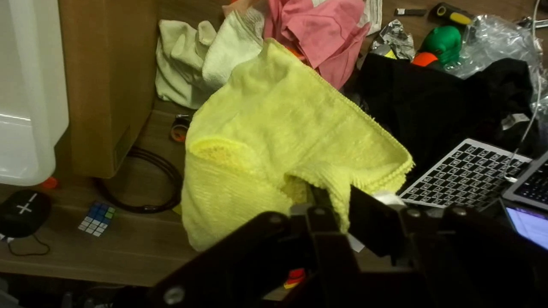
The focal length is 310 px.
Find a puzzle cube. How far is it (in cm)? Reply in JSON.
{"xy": [96, 217], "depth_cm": 79.7}
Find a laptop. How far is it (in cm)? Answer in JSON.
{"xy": [535, 184], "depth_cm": 70.4}
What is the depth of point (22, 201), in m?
0.745
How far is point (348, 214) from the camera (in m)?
0.137
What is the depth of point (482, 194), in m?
0.750
